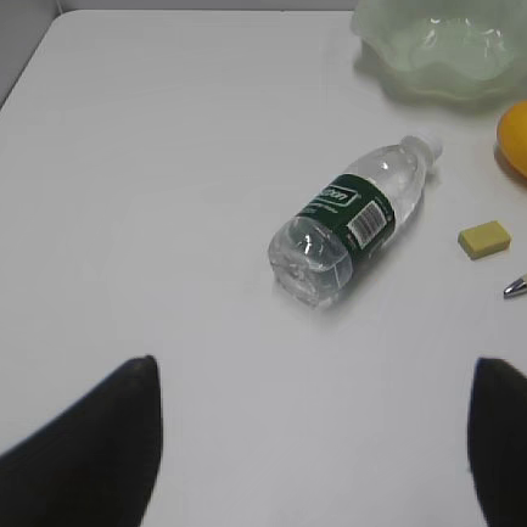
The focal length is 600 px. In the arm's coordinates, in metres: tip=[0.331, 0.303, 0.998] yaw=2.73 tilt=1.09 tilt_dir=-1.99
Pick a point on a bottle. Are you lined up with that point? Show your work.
Bottle: at (349, 219)
Going straight down, the gripper lands: below the picture
Gap right in the picture ≈ 0.031 m
Gap up in the picture ≈ 0.216 m
Picture right, in the arm's axes = (cos(yaw), sin(yaw)) = (cos(2.73), sin(2.73)) = (-0.916, 0.400)
Picture up, in the arm's axes = (-sin(yaw), cos(yaw)) = (-0.400, -0.916)
Move = gap right · picture right + gap up · picture up = 0.031 · (-0.916, 0.400) + 0.216 · (-0.400, -0.916) = (-0.115, -0.185) m
Target = tip + move = (0.331, 0.303) + (-0.115, -0.185) = (0.216, 0.118) m
Distance to move = √((-0.115)² + (-0.185)²) = 0.218 m
Lined up (within 0.02 m)? 0.218 ≥ 0.02, so no
